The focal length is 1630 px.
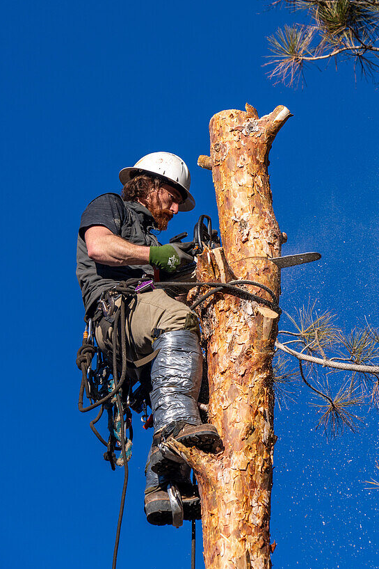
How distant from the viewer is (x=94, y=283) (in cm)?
684

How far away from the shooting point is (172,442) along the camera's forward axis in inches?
213

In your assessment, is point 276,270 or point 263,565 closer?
point 263,565

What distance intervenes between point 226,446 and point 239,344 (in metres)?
0.47

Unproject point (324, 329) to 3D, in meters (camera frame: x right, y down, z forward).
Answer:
(0.72, 0.24, 8.68)

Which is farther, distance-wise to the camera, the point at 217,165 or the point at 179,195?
the point at 179,195

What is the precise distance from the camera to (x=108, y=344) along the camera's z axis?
21.5ft

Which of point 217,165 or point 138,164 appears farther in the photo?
point 138,164

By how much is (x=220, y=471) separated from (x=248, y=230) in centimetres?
121

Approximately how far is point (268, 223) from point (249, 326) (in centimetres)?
64

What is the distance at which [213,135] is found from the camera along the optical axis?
6.69 metres

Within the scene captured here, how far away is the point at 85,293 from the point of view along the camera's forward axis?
691 cm

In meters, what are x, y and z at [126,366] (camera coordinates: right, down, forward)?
(-0.25, 0.33, 6.50)

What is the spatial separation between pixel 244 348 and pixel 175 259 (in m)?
0.86

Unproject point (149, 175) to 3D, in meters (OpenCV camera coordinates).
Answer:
(-0.19, -0.52, 7.76)

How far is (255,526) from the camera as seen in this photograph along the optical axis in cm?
506

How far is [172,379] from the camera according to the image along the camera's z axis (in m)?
5.87

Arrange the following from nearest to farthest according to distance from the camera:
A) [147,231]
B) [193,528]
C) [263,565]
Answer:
[263,565] < [193,528] < [147,231]

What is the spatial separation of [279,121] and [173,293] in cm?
87

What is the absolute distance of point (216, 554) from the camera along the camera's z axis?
501 centimetres

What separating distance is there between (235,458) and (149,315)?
1.09 meters

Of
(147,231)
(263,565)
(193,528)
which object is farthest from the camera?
(147,231)

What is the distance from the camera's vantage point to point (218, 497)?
514cm
